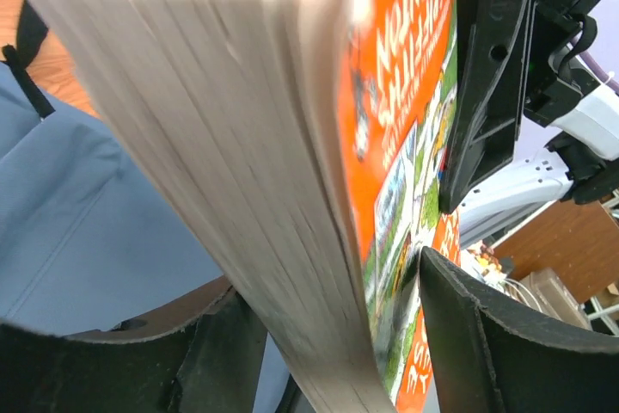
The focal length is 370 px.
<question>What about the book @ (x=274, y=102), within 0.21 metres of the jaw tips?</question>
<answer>Yes.</answer>
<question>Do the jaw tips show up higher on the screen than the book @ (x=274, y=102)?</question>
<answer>No.</answer>
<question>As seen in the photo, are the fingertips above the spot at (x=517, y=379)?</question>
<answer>Yes.</answer>
